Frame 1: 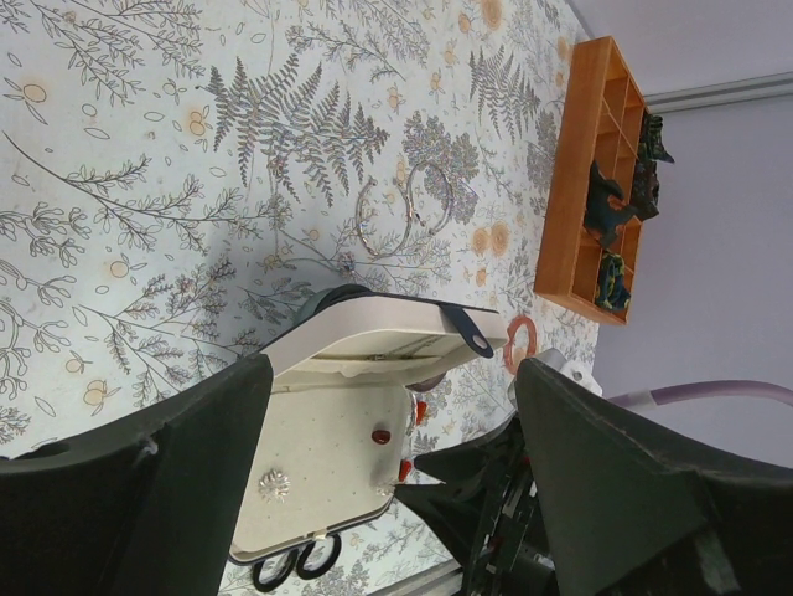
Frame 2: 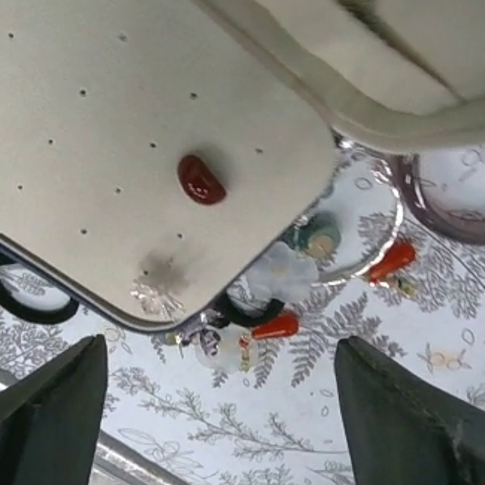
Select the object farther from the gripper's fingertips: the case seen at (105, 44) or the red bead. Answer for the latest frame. the case
